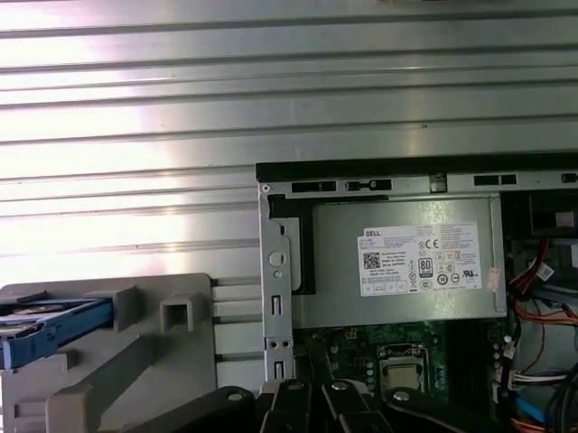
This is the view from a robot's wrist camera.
Query: How long would a straight line from the point at (26,144) to the bracket at (54,325) be in meters?
Result: 0.232 metres
Query: What's the camera's distance to the point at (26,144) in meters?
Result: 0.377 metres
Query: how far away is the bracket at (54,325) from the camera in this shot
[meters]
Result: 0.249 metres
